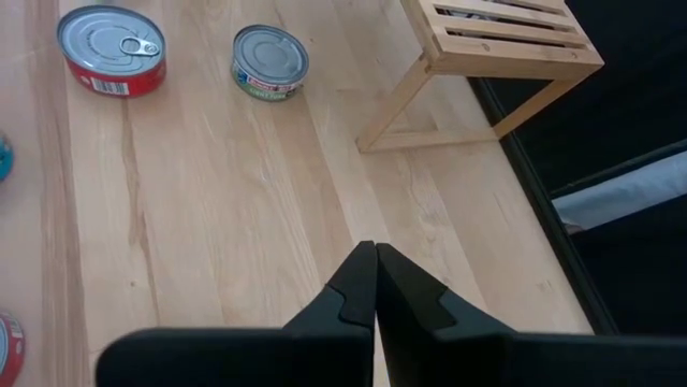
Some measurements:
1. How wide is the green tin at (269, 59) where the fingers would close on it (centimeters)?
approximately 8.5 centimeters
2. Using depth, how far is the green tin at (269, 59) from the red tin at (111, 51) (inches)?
approximately 5.9 inches
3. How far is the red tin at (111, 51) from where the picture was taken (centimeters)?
approximately 31.6 centimeters
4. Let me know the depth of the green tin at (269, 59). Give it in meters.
approximately 0.386 meters
